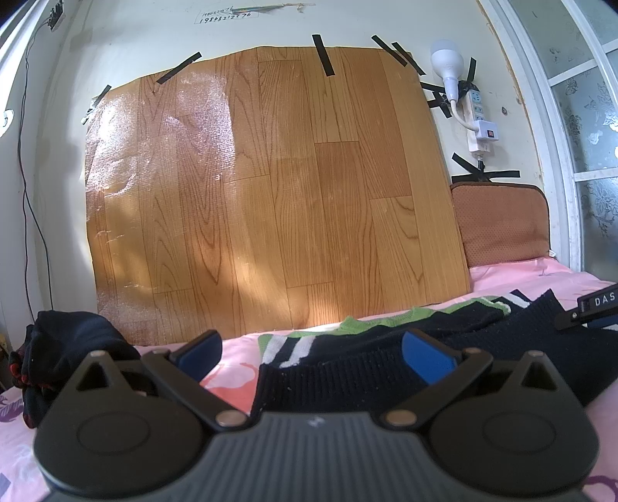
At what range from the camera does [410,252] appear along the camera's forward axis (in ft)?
1.78

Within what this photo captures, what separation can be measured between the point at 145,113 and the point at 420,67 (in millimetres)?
629

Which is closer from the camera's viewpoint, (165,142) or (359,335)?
(359,335)

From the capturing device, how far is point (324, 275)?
53.0cm

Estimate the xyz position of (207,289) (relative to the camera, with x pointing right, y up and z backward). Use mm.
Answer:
(-210, -47, -510)

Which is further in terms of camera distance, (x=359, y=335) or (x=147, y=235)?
(x=147, y=235)

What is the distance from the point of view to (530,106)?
54.5 centimetres

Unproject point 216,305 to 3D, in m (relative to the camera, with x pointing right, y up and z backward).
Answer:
(-0.192, -0.078, -0.512)

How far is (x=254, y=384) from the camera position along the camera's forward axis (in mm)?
300

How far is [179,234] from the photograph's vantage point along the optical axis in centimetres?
49.6

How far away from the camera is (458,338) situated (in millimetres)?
294

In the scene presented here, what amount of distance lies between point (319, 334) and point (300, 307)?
127mm

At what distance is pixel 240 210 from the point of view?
1.653ft

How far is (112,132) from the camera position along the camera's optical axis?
44.0 centimetres

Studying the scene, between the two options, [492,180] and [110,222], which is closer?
[110,222]

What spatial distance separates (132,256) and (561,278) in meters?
0.93

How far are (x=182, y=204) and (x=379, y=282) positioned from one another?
40.8 cm
